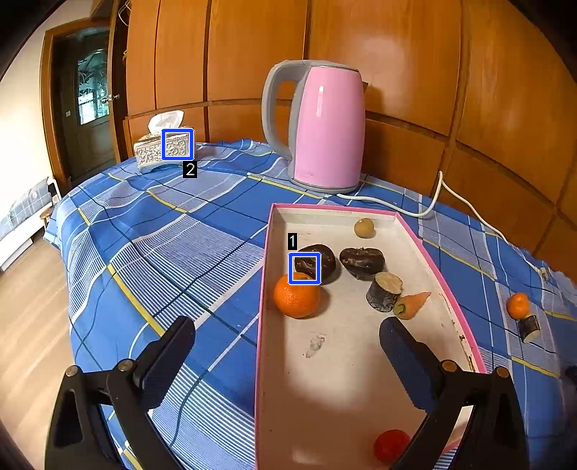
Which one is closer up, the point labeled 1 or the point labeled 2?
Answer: The point labeled 1, it seems.
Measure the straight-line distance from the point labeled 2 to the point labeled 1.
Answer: About 51.6cm, straight-line.
